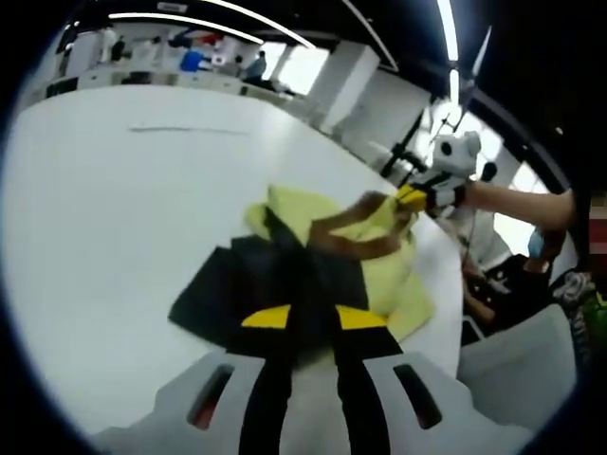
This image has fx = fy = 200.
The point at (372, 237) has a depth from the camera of 7.0 inches.
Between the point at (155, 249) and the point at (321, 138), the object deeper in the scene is the point at (321, 138).
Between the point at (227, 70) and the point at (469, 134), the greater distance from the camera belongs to the point at (227, 70).
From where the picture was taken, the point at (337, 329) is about 3.4 inches away.
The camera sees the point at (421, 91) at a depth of 129.2 inches.
